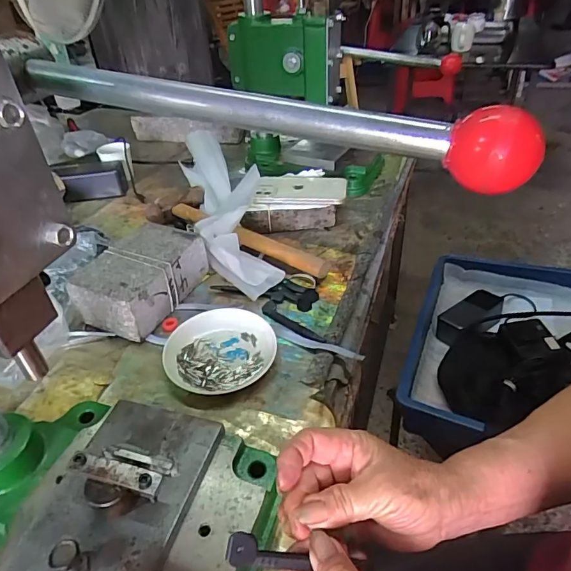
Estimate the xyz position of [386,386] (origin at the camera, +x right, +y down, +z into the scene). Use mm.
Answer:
(251, 252, 1121)

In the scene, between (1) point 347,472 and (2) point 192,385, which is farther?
(2) point 192,385

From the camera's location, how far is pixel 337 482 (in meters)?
0.294

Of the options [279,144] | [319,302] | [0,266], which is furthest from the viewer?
[279,144]

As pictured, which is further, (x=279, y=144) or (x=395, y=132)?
(x=279, y=144)

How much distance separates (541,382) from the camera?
0.660m

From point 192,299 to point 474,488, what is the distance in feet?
1.269

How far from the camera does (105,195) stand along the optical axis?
2.643ft

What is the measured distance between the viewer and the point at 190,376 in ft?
1.524

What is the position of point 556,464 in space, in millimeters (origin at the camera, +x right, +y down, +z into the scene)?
(187, 123, 310)

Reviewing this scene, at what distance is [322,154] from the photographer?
0.812 metres

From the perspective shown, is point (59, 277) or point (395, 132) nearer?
point (395, 132)

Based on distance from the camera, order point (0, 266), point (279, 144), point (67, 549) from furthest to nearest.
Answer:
point (279, 144) > point (67, 549) > point (0, 266)

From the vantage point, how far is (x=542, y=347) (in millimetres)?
708

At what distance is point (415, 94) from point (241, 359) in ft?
8.312

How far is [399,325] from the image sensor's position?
4.086 feet

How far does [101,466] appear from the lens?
1.042 feet

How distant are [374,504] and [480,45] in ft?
6.134

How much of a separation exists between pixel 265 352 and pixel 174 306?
14.2cm

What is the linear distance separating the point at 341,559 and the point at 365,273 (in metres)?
0.379

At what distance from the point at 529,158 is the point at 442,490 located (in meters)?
0.208

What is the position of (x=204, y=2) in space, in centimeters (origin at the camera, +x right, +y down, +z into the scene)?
(-40.0, -140.0, 220.1)

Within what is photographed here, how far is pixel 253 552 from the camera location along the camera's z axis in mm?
248
